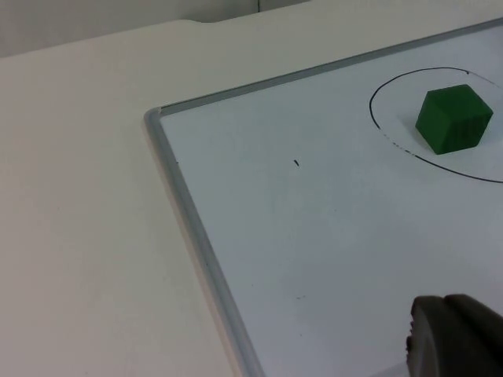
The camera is 37.3 centimetres above the tabletop.
